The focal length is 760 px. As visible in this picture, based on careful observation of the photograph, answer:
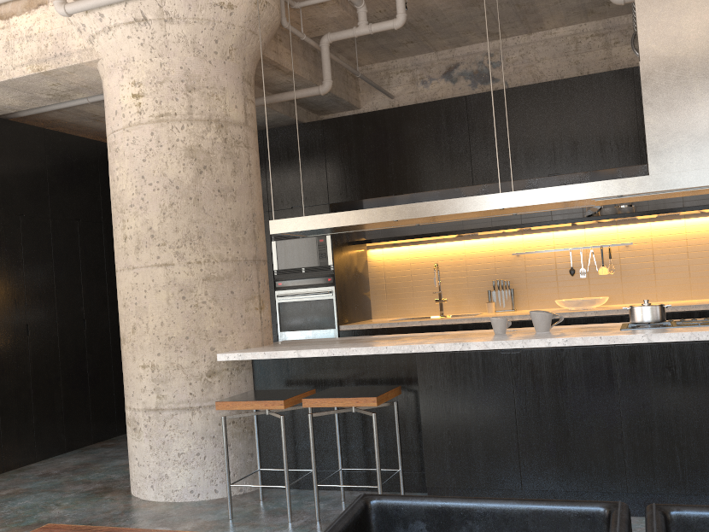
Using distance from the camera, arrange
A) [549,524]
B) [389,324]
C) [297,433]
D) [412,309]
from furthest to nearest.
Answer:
[412,309] > [389,324] > [297,433] > [549,524]

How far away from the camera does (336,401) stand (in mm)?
4232

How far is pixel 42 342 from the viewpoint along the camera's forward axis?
6.75 meters

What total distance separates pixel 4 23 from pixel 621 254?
583cm

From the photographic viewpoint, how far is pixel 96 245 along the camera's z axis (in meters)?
7.53

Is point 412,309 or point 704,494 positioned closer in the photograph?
point 704,494

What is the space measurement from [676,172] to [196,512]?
3420 millimetres

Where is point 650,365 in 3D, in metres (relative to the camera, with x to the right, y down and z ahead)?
(1.53, 0.52, 3.94)

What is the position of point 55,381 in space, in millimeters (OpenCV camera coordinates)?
(-2730, 1054, 6863)

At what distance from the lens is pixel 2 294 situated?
6.37 meters

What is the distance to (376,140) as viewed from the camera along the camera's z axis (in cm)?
739

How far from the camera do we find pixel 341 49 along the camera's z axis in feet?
25.9

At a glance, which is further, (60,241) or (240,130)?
(60,241)

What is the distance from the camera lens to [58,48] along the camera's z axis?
532 cm

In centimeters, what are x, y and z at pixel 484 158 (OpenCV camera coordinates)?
(120, -99, 701)

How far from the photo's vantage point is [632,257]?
751 centimetres

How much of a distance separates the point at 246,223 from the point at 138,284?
0.83m

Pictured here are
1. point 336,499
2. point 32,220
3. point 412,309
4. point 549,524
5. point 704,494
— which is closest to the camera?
point 549,524

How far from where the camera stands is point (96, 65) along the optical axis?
533 cm

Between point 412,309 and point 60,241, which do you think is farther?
point 412,309

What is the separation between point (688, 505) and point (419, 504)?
2.11ft

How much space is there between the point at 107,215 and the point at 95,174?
431 mm

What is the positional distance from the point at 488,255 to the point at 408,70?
2.22m
